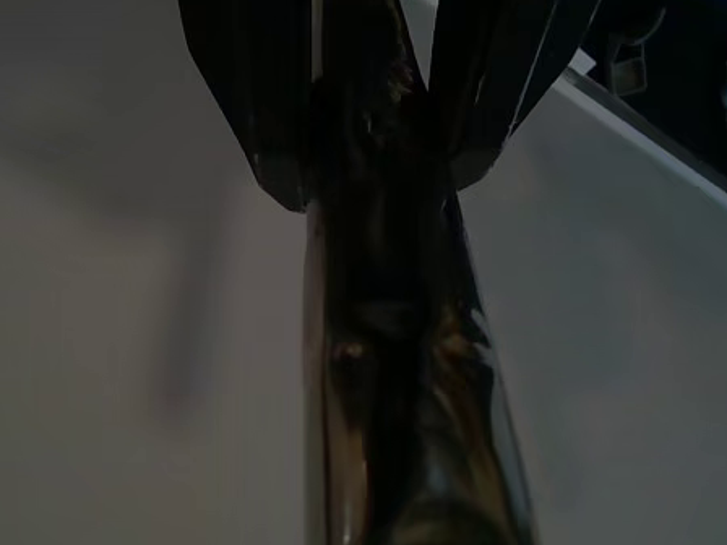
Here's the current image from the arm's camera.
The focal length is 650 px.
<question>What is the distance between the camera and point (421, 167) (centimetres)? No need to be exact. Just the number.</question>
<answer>7</answer>
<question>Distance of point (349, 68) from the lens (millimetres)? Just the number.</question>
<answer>90</answer>
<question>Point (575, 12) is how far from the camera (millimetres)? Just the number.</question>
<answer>70</answer>
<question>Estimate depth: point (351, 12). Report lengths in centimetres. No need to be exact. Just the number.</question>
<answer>10</answer>
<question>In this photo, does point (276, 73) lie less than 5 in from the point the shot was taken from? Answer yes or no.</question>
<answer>yes</answer>
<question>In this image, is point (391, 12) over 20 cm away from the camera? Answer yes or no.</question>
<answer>no</answer>
